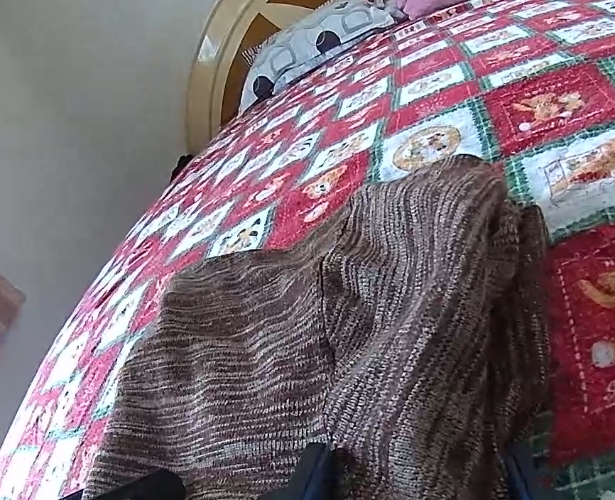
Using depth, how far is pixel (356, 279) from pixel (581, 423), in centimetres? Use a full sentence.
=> Taking depth into account, pixel (356, 279) and pixel (581, 423) are 8.9 centimetres apart.
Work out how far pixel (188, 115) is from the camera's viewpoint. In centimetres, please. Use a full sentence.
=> The estimated depth of pixel (188, 115) from the camera is 185.5 centimetres.
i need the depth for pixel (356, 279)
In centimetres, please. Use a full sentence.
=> Pixel (356, 279) appears at a camera distance of 15.3 centimetres.
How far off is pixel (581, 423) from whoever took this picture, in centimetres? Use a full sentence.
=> Along the camera's viewing axis, pixel (581, 423) is 8.9 centimetres out.
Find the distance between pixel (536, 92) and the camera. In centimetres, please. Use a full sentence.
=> From the lens, pixel (536, 92) is about 27.4 centimetres away.
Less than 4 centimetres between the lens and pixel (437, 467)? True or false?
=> False.
